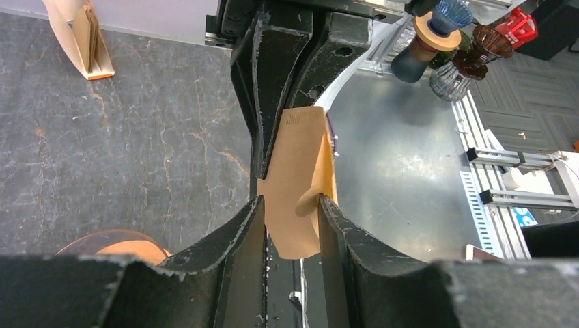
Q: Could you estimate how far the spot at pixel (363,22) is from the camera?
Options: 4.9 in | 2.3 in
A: 4.9 in
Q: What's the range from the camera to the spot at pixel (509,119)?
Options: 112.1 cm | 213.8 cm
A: 213.8 cm
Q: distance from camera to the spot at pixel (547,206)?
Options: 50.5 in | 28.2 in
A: 28.2 in
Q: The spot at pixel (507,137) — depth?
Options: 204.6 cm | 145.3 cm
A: 204.6 cm
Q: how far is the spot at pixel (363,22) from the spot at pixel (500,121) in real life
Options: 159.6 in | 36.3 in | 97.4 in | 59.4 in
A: 97.4 in
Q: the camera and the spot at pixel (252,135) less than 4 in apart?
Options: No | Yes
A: No
